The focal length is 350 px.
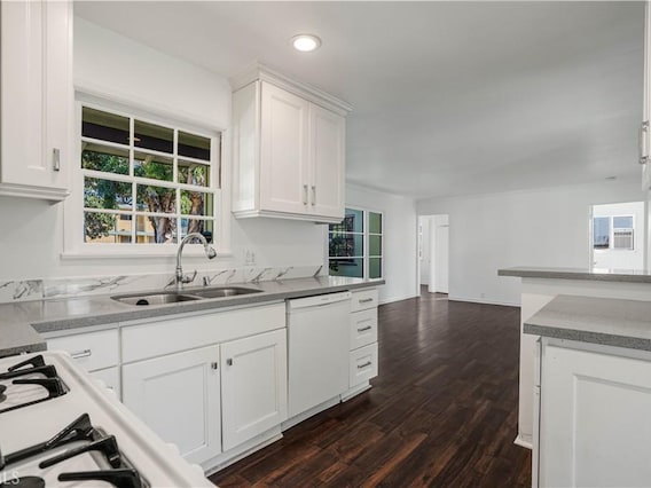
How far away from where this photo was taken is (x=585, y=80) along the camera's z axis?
2527mm

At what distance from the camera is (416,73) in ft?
7.94

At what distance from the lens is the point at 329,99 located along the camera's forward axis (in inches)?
109

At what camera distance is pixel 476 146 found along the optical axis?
403cm

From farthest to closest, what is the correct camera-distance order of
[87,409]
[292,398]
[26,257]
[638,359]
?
[292,398] > [26,257] > [638,359] > [87,409]

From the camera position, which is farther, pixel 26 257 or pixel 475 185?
pixel 475 185

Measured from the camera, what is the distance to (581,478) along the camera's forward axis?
1.11 meters

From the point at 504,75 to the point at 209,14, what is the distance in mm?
1944

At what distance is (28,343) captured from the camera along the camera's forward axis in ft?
3.26

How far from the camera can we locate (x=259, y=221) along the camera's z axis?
9.07 feet

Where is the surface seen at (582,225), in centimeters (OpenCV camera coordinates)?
(450, -33, 621)

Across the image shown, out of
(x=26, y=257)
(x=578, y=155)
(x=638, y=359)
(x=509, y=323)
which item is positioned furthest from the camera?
(x=509, y=323)

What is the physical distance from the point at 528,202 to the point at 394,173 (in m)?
3.16

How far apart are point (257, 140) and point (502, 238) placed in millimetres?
6177

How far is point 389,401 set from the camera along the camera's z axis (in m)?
2.72

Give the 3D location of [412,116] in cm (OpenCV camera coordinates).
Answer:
(78, -115, 318)

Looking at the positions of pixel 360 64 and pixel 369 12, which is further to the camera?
pixel 360 64

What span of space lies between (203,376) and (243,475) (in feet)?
1.90

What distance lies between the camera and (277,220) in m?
2.88

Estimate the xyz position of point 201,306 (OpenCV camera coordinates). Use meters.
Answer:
(-0.61, 0.31, 1.73)

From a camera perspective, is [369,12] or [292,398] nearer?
[369,12]

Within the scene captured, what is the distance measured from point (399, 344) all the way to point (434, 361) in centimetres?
66

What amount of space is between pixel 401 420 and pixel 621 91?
2.93 metres
